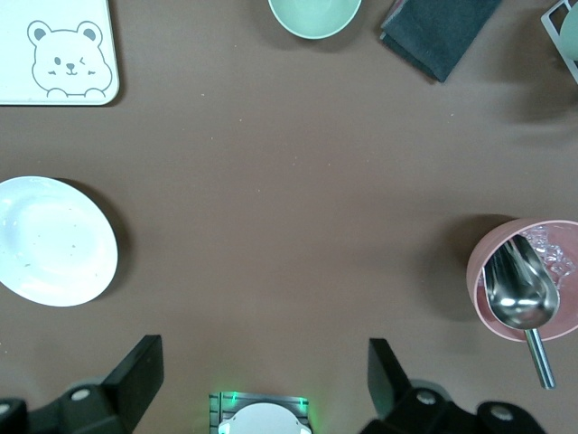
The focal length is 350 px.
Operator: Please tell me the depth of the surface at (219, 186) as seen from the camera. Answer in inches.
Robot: 21.9 in
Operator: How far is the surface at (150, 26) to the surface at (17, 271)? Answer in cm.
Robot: 45.4 cm
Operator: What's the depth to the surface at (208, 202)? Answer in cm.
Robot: 56.4 cm
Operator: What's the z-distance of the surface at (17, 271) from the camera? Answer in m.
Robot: 0.582 m
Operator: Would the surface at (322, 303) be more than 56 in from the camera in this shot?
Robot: No
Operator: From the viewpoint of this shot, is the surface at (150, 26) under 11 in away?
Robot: No
